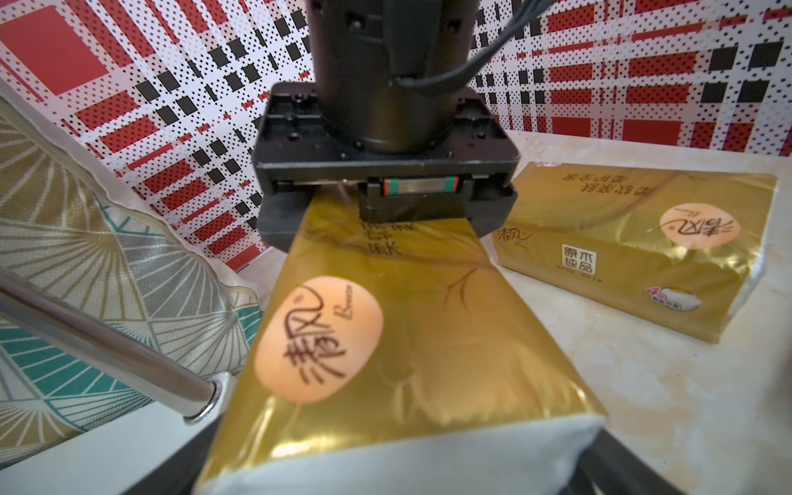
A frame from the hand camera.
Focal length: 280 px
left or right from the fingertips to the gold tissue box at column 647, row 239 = Right
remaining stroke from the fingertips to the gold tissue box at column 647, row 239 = 0.092 m
